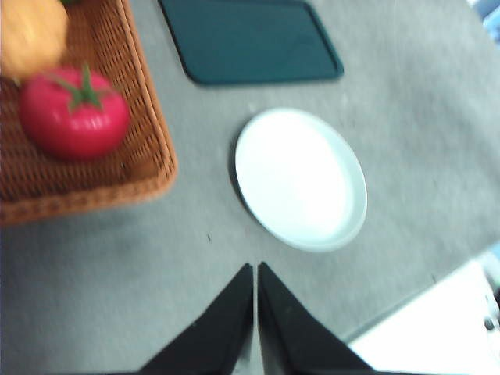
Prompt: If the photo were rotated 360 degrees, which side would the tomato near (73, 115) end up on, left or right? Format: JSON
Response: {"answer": "left"}

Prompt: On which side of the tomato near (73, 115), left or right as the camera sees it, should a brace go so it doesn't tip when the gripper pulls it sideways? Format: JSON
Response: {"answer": "right"}

